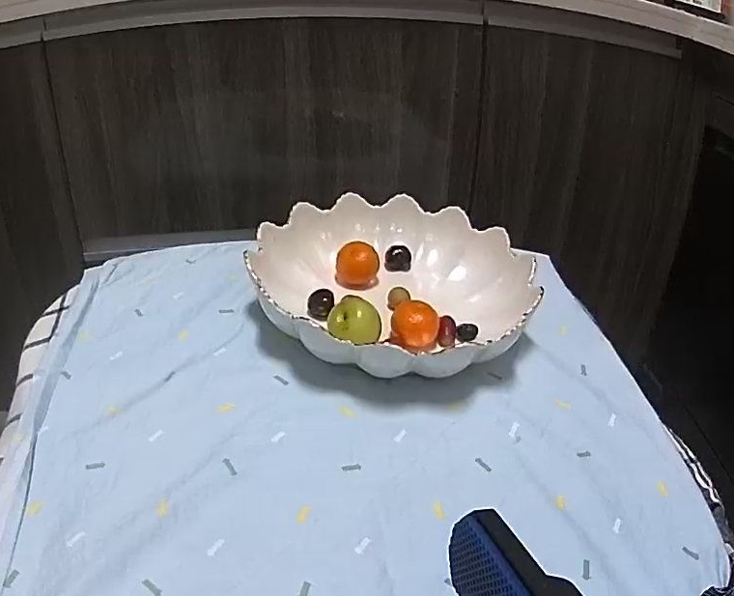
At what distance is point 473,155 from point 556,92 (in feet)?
0.536

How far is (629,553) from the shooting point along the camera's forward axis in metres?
0.368

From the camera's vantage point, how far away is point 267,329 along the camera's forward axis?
1.854 feet

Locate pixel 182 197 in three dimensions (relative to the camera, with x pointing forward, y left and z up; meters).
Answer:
(0.800, 0.256, 0.145)

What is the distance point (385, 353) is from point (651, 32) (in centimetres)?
71.1

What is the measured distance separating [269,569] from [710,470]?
2.717ft

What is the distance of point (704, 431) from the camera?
87.6cm

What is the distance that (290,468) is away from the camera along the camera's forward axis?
0.419m

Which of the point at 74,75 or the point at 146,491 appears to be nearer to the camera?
the point at 146,491

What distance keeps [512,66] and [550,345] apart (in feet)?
1.393

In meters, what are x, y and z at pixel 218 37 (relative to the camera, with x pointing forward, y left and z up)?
(0.692, 0.172, 0.337)

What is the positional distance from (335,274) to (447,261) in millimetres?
126

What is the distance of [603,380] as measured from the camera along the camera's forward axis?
52.5cm

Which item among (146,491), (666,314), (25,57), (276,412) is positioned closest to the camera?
(146,491)

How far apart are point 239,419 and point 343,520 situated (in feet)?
0.412

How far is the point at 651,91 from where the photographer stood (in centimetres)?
83.1

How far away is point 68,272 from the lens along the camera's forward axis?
82.1 cm

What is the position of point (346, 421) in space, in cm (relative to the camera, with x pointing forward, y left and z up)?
(46.9, 1.5, -9.8)

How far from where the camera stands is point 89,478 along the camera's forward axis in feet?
1.247

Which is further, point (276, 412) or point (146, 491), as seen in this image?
point (276, 412)

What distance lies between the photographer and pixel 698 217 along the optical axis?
877mm

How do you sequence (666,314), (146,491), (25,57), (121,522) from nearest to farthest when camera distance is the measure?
(121,522) < (146,491) < (25,57) < (666,314)

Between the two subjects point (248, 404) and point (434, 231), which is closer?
point (248, 404)
